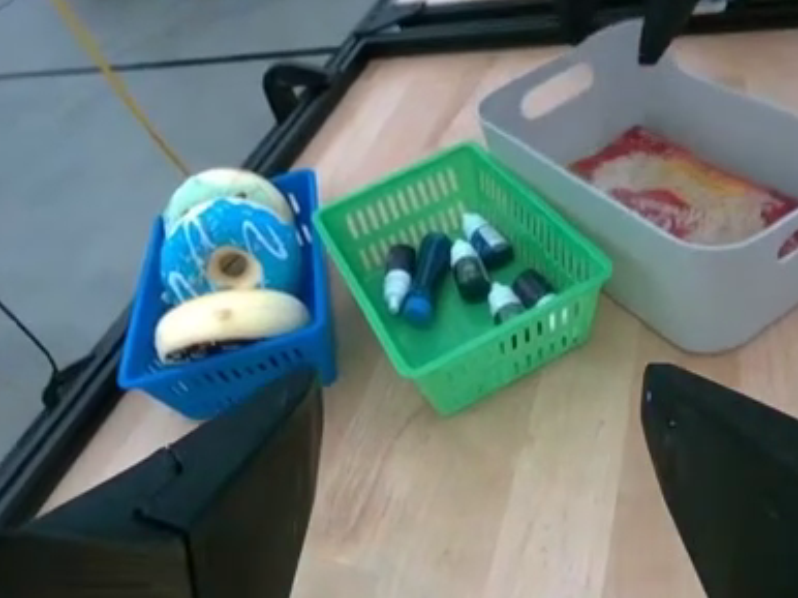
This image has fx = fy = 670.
[request] What lateral correction lines the TCP up with the small bottle near [493, 249]? Reply in plain English.
[reply] My estimate is 1.3 inches to the right.
[request] Depth to the green basket near [470, 354], please. Reply in plain English.
[reply] I'd estimate 12.1 inches.
[request] I need the distance between the fingertips and the blue basket near [199, 385]. Reply in plain English.
[reply] The gap is 11.1 inches.
[request] How far should the end effector advance along its axis to be level with the small bottle near [493, 249]? Reply in plain English.
[reply] Something like 11.2 inches.
